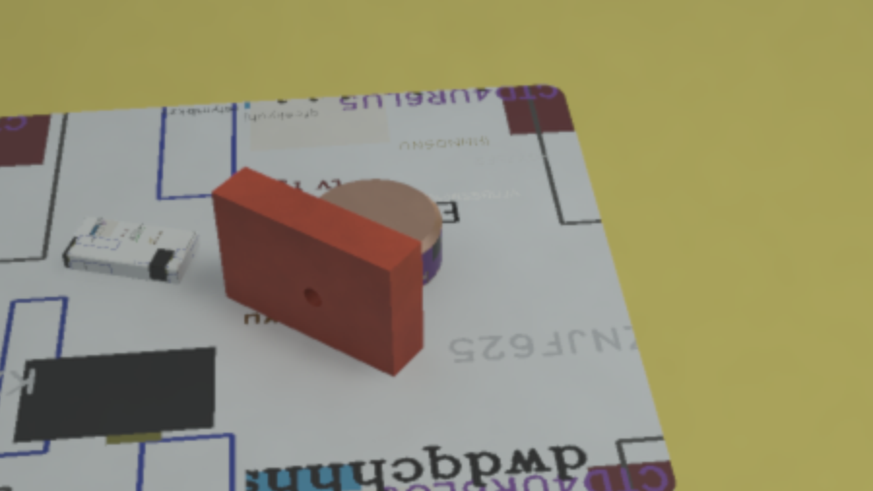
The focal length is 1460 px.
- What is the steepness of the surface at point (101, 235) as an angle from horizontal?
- approximately 0 deg
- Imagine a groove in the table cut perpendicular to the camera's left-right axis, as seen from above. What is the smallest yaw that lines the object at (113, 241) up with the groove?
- approximately 77 deg
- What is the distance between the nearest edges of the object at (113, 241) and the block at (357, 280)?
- approximately 1.3 in
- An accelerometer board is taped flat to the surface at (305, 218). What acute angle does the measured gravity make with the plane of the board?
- approximately 90 deg
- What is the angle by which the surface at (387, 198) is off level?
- approximately 0 deg
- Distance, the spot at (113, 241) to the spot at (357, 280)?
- approximately 7.5 in
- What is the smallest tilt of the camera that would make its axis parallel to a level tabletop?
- approximately 39 deg
